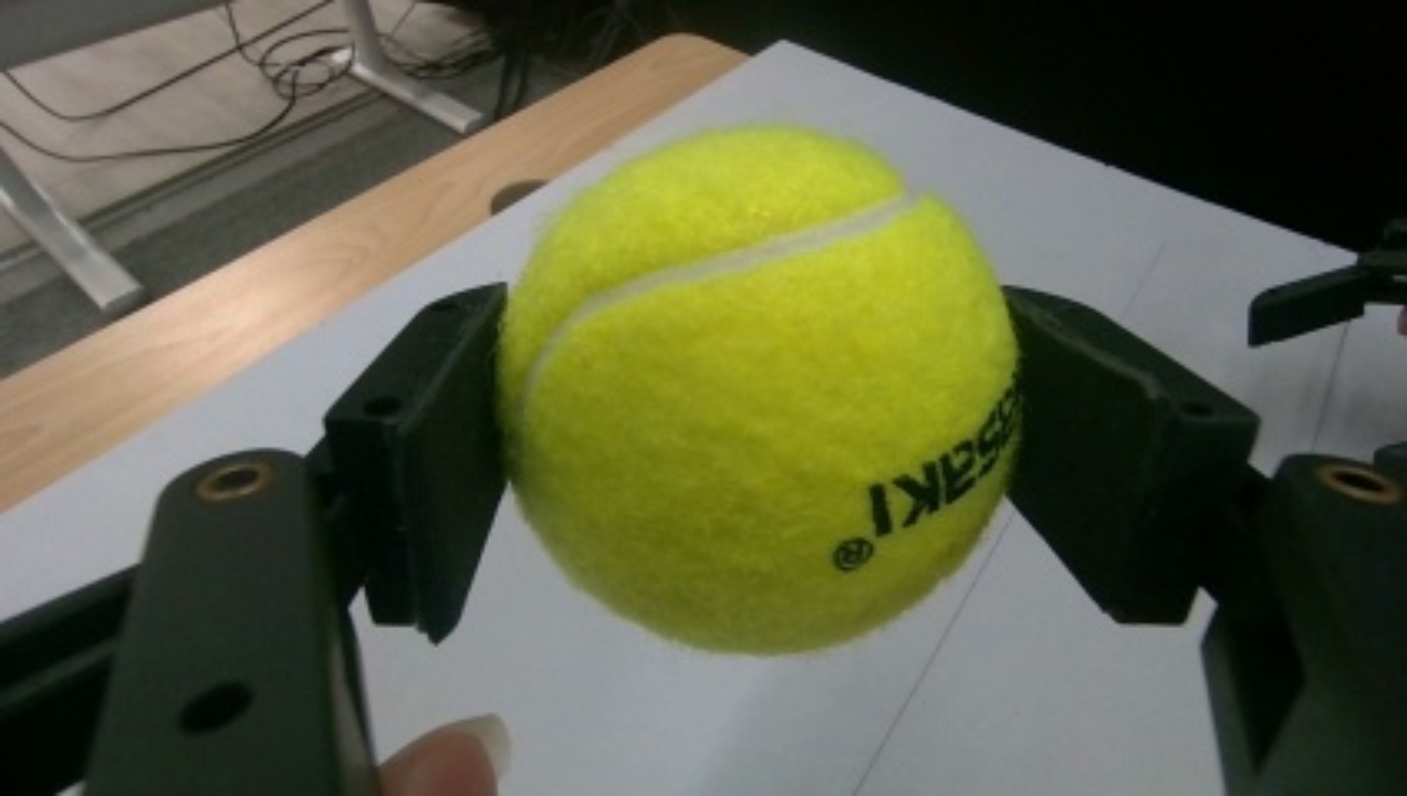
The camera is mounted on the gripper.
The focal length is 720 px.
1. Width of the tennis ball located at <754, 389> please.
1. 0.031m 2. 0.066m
2
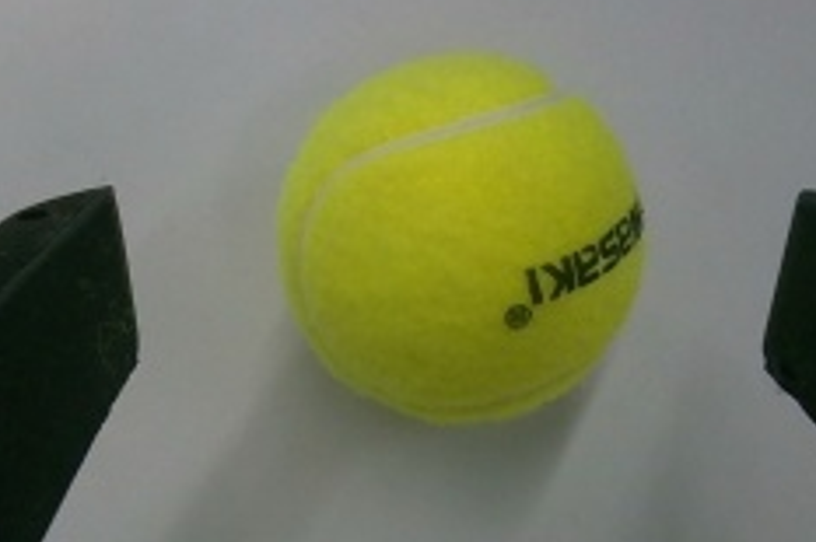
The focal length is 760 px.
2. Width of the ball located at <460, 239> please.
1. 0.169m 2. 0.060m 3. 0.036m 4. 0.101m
2
